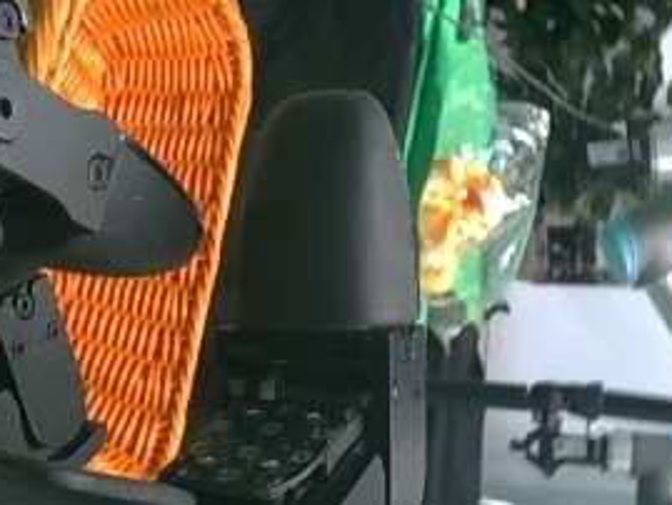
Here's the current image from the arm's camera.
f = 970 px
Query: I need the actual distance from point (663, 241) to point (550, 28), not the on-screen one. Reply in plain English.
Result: Roughly 3.147 metres in a straight line.
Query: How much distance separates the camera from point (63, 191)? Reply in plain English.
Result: Close to 0.126 metres.
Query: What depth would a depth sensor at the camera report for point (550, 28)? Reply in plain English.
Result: 4.507 metres.
